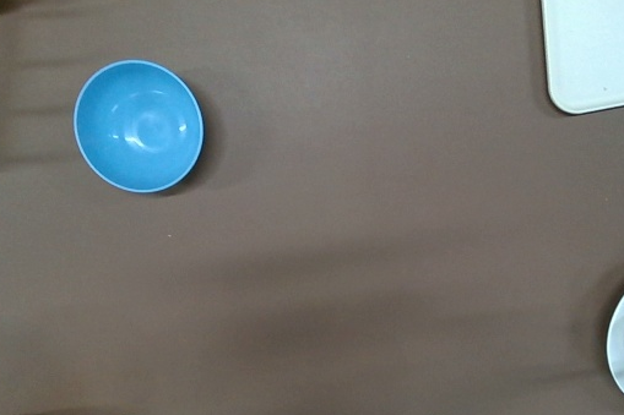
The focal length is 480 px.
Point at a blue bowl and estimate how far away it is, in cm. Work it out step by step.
Position in the image: (136, 118)
Edges: (138, 60), (138, 191)
Size in the image = 191 - 60 = 131 px
Actual size: about 13.7 cm
Depth = focal length * actual size / size in the image = 480 * 13.7 / 131 = 50.2 cm
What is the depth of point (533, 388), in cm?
61.1
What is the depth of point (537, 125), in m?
0.542
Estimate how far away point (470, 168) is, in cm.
55.2
